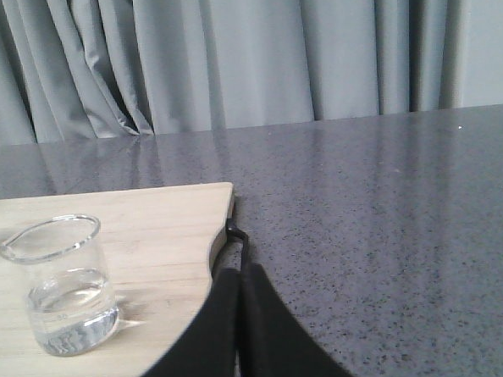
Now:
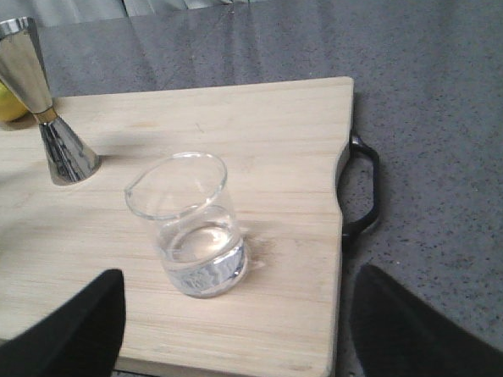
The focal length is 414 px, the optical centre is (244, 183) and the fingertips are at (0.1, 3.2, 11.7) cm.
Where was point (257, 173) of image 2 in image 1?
[139, 253]
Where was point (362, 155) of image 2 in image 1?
[237, 239]
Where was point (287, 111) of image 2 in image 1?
[174, 206]
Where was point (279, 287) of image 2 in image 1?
[146, 339]
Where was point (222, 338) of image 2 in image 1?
out of view
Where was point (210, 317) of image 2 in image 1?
[74, 371]
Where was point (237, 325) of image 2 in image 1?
[100, 374]
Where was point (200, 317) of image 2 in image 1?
[64, 372]
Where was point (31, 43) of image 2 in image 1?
out of view
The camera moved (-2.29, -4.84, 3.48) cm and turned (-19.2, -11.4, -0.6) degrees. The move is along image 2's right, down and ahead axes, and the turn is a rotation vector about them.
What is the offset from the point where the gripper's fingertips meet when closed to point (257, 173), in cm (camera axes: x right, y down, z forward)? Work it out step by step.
In image 1: (139, 253)
Lens distortion: small
Without the rotation = (139, 253) rotated by (19.2, 11.4, 0.6) degrees = (224, 112)
Shift in y = 112 − 173 = -61 px
Pixels from centre = 112 − 183 = -71 px
Depth = (focal length × move down − pixels from centre × move ahead) ÷ shift = (414 × (-4.84) − (-71) × 3.48) ÷ (-61) = (-2003.76 − (-247.08)) ÷ (-61) = -1756.68 ÷ (-61) = 28.8 cm
Right of the camera = (x − centre x) × depth ÷ focal length = (257 − 244) × 28.8 ÷ 414 = 0.9 cm
Down from the camera = (y − centre y) × depth ÷ focal length = (173 − 183) × 28.8 ÷ 414 = -0.7 cm
Offset = (right, down, depth) − fingertips = (0.9, -0.7, 28.8) − (0.1, 3.2, 11.7) = (0.8, -3.9, 17.1) cm
Between the fingers? no
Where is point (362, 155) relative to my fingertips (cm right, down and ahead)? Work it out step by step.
In image 1: (237, 239)
Lens distortion: small
Without the rotation = (237, 239) rotated by (19.2, 11.4, 0.6) degrees = (322, 98)
Shift in y = 98 − 155 = -57 px
Pixels from centre = 98 − 183 = -85 px
Depth = (focal length × move down − pixels from centre × move ahead) ÷ shift = (414 × (-4.84) − (-85) × 3.48) ÷ (-57) = (-2003.76 − (-295.8)) ÷ (-57) = -1707.96 ÷ (-57) = 30.0 cm
Right of the camera = (x − centre x) × depth ÷ focal length = (362 − 244) × 30.0 ÷ 414 = 8.6 cm
Down from the camera = (y − centre y) × depth ÷ focal length = (155 − 183) × 30.0 ÷ 414 = -2.0 cm
Offset = (right, down, depth) − fingertips = (8.6, -2.0, 30.0) − (0.1, 3.2, 11.7) = (8.5, -5.2, 18.3) cm
Between the fingers? no
